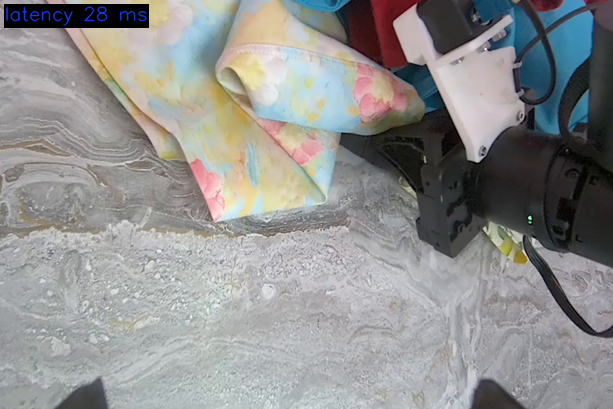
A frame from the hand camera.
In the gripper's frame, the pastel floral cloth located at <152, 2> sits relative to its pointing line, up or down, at 6.2 cm up.
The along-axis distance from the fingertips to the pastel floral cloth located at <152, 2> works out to 20.1 cm.
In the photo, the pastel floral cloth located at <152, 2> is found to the left of the gripper.
